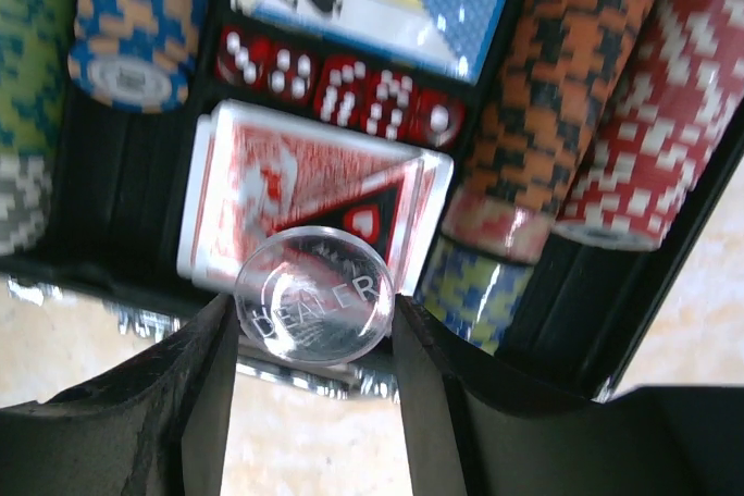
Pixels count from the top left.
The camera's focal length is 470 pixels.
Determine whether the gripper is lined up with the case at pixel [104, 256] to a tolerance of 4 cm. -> No
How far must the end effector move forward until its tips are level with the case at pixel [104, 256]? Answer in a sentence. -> Along the gripper's pointing direction, the case at pixel [104, 256] lies ahead of the fingertips by 3.6 cm.
